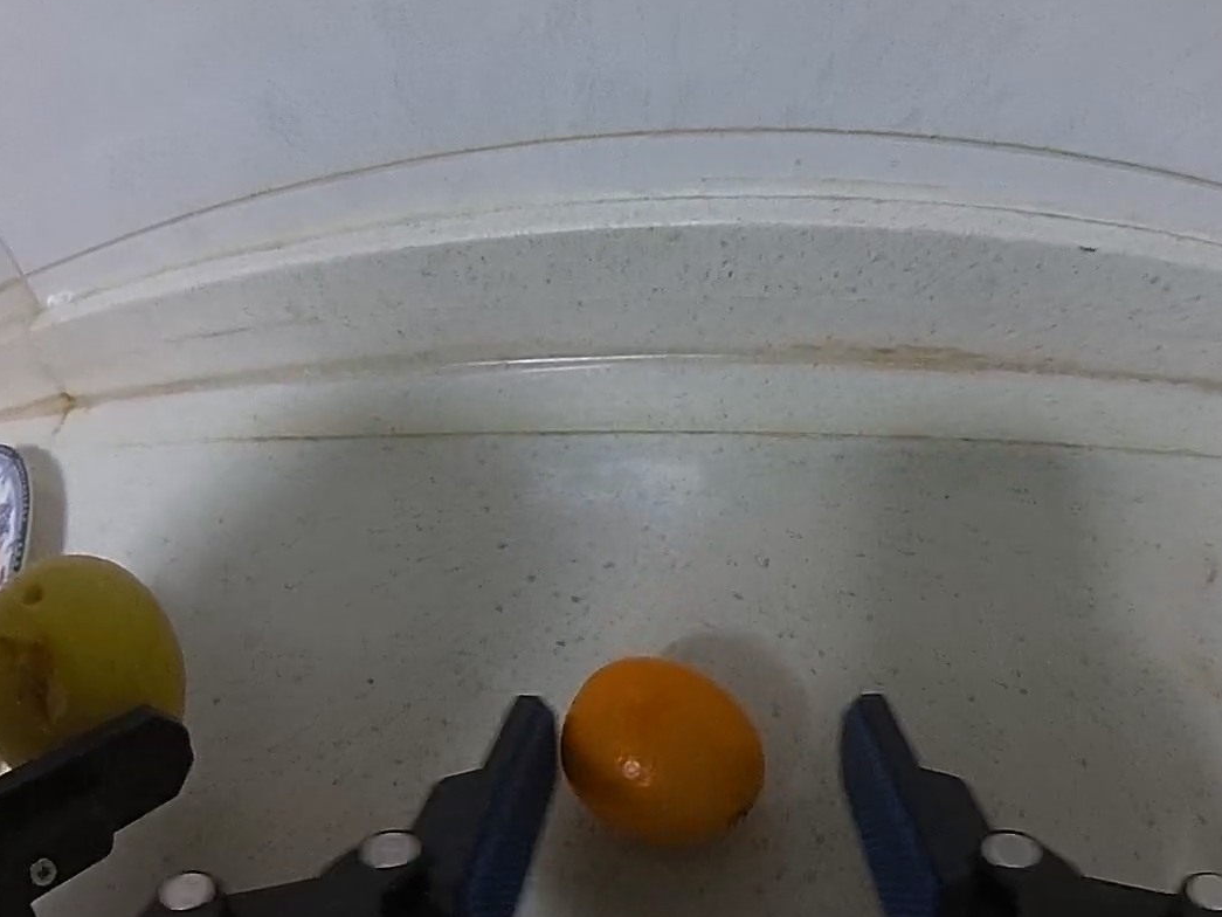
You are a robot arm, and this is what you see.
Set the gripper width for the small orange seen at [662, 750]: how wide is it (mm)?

34 mm

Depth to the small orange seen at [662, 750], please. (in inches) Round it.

4 in

